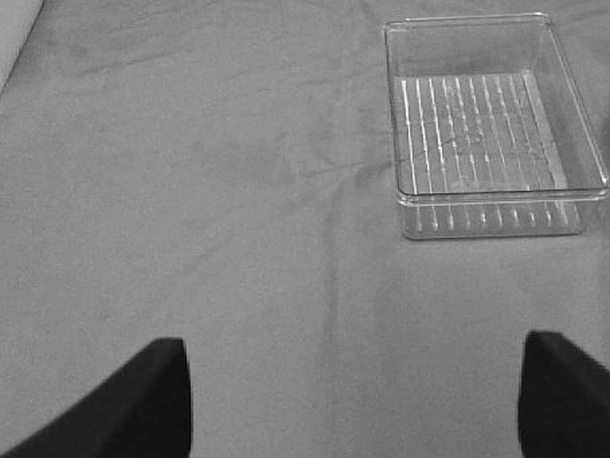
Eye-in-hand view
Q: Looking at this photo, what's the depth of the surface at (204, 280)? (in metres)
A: Close to 0.434 m.
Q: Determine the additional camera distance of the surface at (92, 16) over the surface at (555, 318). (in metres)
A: Estimated 0.240 m.
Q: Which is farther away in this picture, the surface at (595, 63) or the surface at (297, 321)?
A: Farther: the surface at (595, 63)
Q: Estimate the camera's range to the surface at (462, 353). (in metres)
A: Close to 0.385 m.
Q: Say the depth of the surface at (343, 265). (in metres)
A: Its depth is about 0.431 m.
